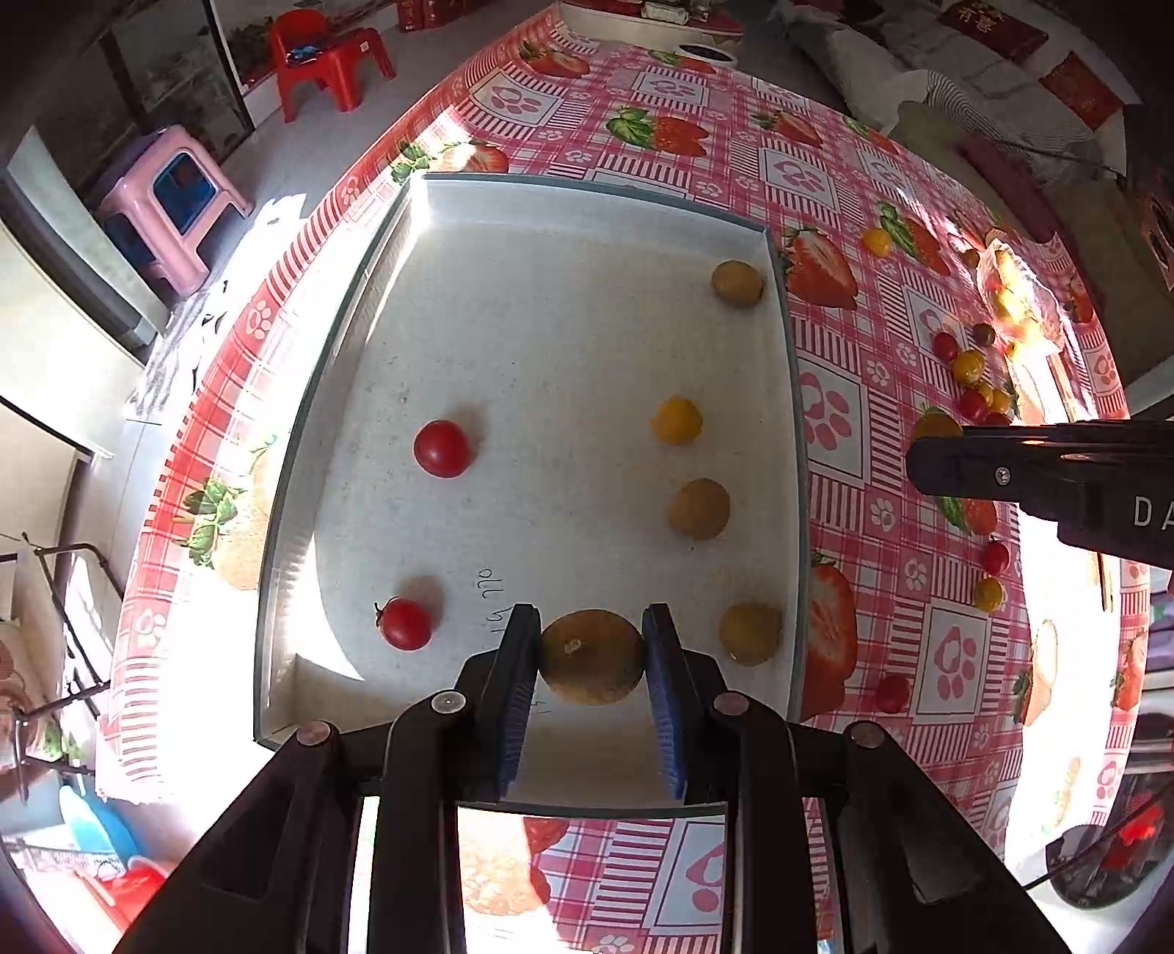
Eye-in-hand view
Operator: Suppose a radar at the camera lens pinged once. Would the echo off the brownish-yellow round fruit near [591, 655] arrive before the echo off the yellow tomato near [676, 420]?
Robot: yes
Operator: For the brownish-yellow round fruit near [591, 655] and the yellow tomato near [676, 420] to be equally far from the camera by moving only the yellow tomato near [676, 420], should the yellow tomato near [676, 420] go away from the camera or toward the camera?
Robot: toward the camera
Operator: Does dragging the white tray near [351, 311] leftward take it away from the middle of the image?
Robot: yes
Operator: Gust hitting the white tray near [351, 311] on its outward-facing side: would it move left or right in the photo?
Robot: right
